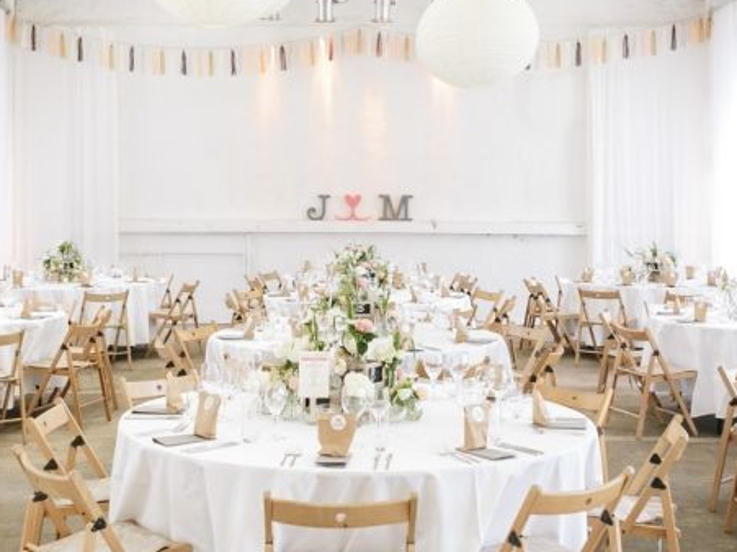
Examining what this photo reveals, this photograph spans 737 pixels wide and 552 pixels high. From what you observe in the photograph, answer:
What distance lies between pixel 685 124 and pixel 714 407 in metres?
6.58

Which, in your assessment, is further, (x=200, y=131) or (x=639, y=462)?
(x=200, y=131)

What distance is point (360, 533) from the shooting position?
149 inches

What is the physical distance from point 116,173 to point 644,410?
26.9 ft

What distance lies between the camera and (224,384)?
16.3 ft

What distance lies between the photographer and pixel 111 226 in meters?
13.6

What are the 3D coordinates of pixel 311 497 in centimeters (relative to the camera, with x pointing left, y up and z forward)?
(20, -76, 372)

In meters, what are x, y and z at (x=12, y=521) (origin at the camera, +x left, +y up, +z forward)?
(1.90, -1.31, 5.77)

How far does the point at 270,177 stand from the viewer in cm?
1388

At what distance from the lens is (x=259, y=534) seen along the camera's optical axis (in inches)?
147

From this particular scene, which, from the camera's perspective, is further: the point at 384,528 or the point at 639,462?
the point at 639,462

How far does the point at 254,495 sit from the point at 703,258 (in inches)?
418

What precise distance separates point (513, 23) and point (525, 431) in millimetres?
3033

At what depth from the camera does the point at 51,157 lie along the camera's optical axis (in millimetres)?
13595

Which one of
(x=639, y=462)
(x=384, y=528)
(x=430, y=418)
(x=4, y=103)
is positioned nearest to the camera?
(x=384, y=528)

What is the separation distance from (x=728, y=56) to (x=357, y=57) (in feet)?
14.8

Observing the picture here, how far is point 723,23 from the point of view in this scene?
12698mm

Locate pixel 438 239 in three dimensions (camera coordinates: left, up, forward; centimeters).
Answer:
(-90, 47, 1379)

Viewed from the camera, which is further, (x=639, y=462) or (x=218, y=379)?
(x=639, y=462)

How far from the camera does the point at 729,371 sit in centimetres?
586

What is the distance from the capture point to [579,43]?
1362 centimetres

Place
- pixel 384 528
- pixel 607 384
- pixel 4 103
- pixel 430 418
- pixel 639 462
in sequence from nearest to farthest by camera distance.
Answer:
pixel 384 528 → pixel 430 418 → pixel 639 462 → pixel 607 384 → pixel 4 103

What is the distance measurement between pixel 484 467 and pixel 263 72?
10.7 meters
